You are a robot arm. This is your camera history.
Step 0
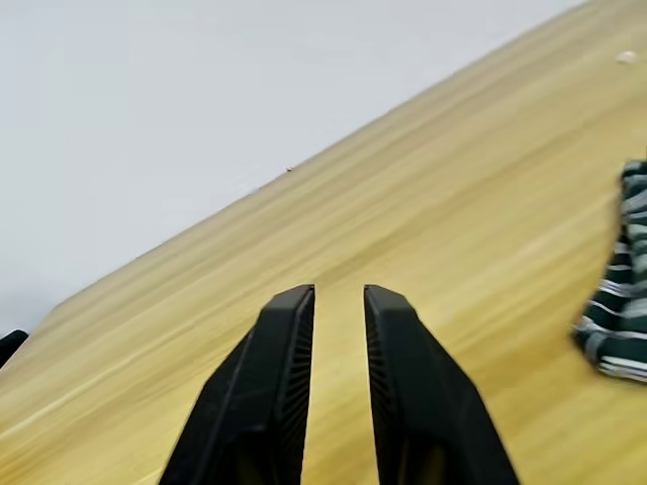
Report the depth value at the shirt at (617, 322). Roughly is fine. 7 in
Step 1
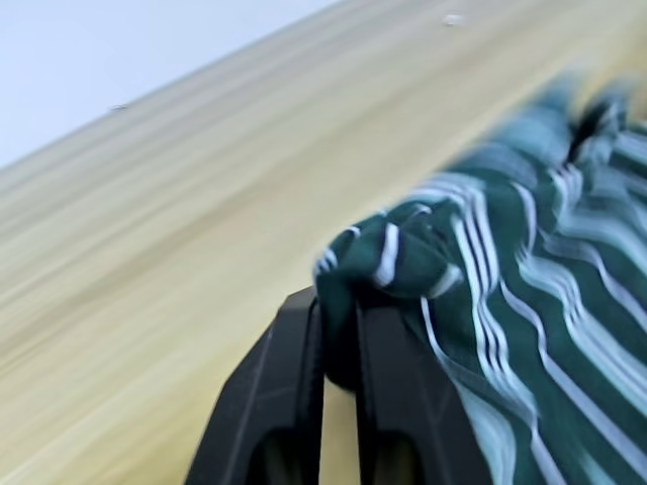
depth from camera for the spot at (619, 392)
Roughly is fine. 5 in
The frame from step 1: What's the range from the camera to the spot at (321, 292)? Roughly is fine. 3 in
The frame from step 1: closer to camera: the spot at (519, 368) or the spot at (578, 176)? the spot at (519, 368)
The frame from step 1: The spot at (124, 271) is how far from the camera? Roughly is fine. 11 in
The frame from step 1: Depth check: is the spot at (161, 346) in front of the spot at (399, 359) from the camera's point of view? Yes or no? no
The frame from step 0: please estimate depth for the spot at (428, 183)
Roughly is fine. 16 in
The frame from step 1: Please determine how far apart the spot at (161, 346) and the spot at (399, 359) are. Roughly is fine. 8 in
